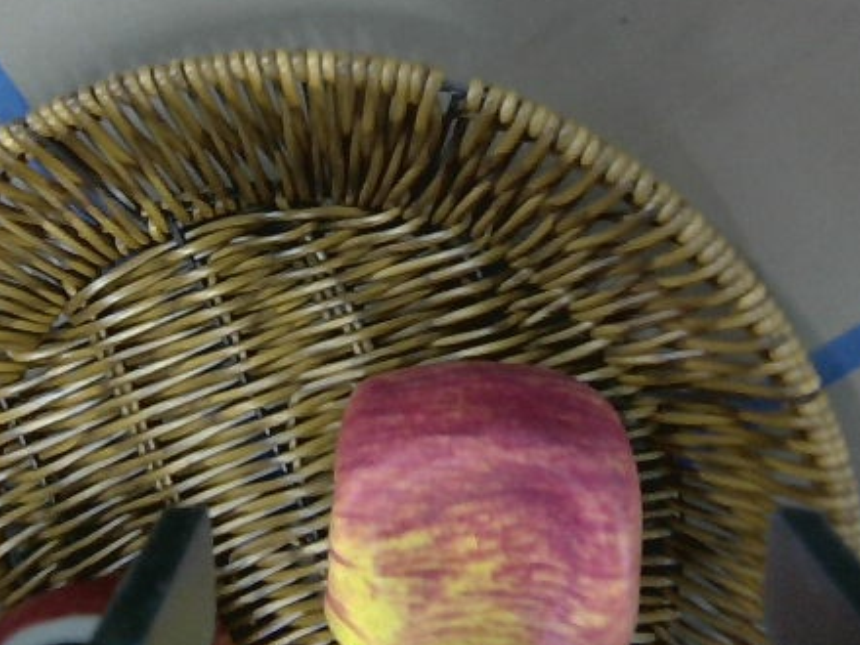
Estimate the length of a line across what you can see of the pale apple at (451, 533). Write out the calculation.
Actual span ≈ 5.9 cm
Opposite edges: (330, 528), (642, 542)
Span in pixels = √((642 - 330)² + (542 - 528)²) = 312 px
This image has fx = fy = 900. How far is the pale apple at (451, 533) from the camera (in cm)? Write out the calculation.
Distance = focal length × actual span / span in pixels = 900 × 5.9 / 312 = 17.0 cm
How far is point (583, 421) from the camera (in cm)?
17.3
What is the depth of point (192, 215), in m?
0.220
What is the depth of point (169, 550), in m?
0.132
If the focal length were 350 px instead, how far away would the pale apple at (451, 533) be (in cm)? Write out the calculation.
Distance = focal length × actual span / span in pixels = 350 × 5.9 / 312 = 6.6 cm
